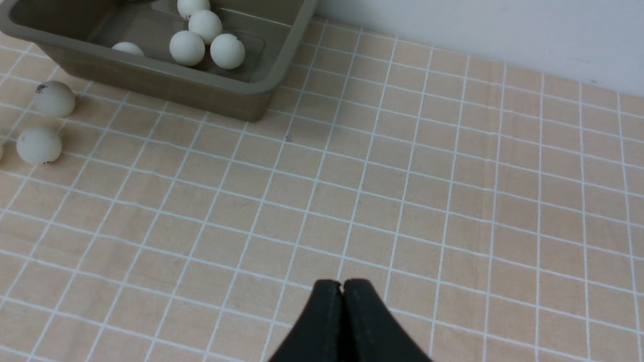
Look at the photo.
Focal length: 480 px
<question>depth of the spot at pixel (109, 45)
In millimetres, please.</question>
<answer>601</answer>
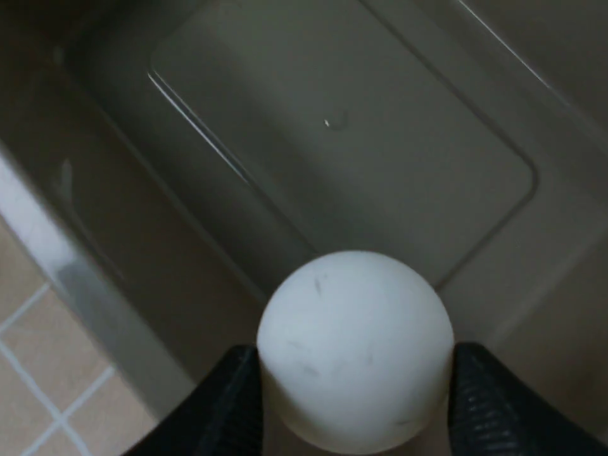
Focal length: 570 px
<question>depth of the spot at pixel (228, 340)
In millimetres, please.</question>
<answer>197</answer>
